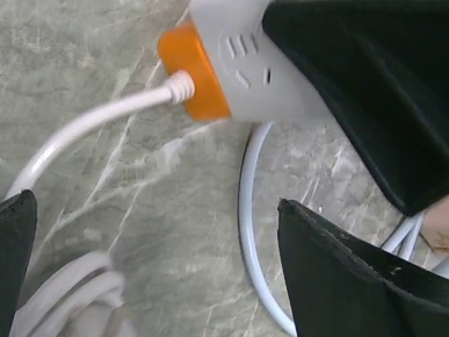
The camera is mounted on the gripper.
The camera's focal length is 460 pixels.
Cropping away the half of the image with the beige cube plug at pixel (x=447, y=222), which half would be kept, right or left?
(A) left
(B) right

A

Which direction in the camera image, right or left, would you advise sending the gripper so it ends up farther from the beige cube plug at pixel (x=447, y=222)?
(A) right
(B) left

B

